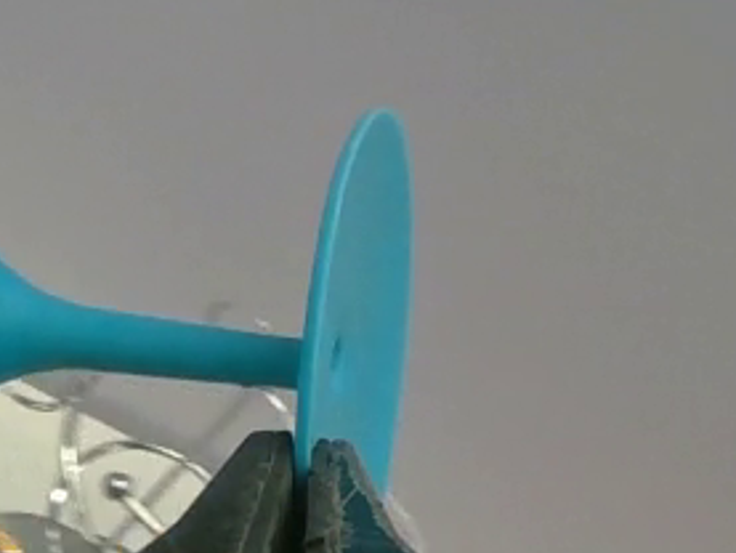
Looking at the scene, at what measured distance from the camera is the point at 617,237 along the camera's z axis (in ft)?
2.422

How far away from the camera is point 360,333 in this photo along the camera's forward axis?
0.164 meters

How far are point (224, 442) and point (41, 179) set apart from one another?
0.266m

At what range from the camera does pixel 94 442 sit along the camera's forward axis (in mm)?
850

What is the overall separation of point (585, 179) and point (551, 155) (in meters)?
0.028

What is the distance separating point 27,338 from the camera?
6.14 inches

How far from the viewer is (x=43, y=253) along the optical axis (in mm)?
783

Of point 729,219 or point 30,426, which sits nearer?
point 729,219

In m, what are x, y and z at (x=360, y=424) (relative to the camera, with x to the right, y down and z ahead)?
(-0.001, 0.022, 0.168)

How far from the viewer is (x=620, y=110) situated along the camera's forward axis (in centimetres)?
67.8

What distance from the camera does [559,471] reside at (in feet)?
2.913

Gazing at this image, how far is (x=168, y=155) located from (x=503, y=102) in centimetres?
21.0

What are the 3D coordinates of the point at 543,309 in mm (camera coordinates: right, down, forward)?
(119, 23, 783)

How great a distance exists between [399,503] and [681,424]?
0.763 ft

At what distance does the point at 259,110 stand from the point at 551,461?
14.50 inches

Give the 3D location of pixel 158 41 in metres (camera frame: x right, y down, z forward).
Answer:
(-0.122, -0.136, 0.670)

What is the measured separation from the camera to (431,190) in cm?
72.3

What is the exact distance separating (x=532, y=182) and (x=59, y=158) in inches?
11.73

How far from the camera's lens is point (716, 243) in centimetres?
73.5
